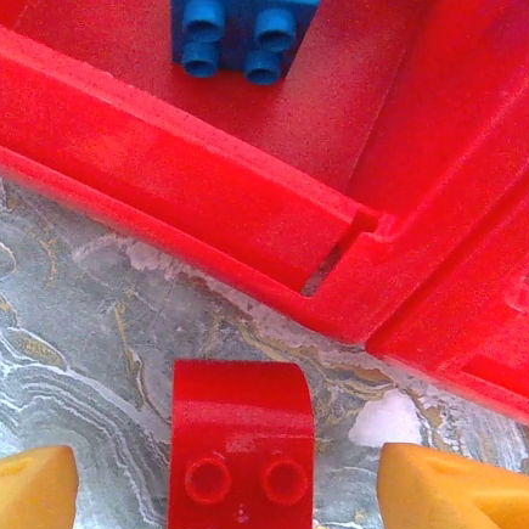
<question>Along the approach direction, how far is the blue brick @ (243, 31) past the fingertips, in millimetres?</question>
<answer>58 mm in the pointing direction.</answer>
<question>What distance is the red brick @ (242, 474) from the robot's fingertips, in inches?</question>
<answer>approx 0.3 in</answer>
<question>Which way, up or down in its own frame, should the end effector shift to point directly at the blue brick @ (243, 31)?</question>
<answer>Shift up.</answer>
